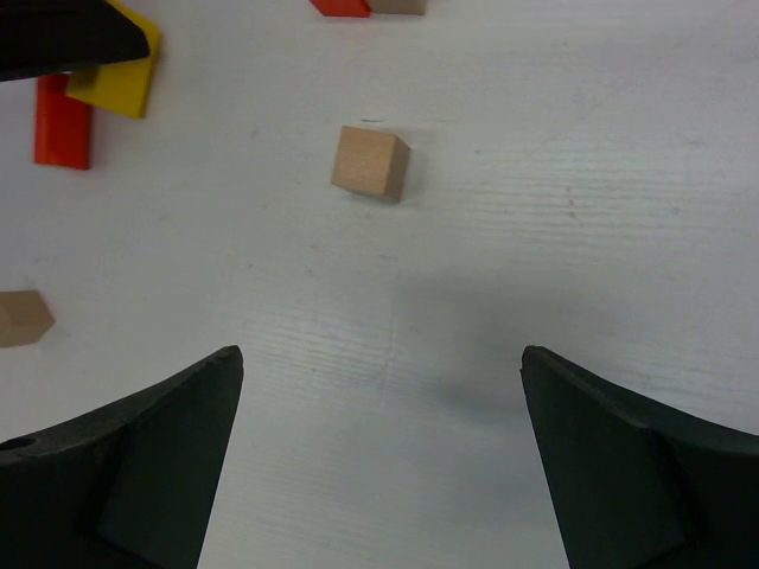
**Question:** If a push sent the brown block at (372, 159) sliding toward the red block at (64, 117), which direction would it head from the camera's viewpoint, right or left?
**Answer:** left

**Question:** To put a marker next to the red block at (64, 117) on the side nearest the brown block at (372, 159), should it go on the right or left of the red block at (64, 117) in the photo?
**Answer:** right

